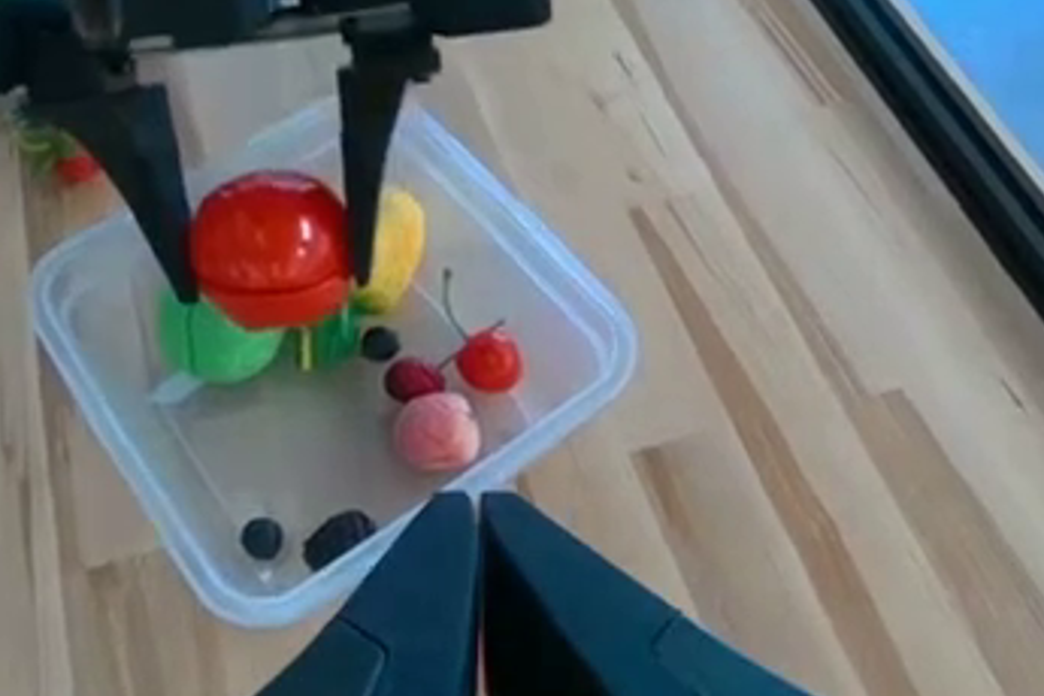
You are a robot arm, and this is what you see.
### For the slowest grab of the red tomato at pixel <267, 228>, should the gripper parked at the right or left edge of the picture be used? Return JSON.
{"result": "right"}

### If the photo were read like a map with north at the top, which of the pink ball or the red tomato at pixel <267, 228> would be further south? Return JSON.
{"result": "the pink ball"}

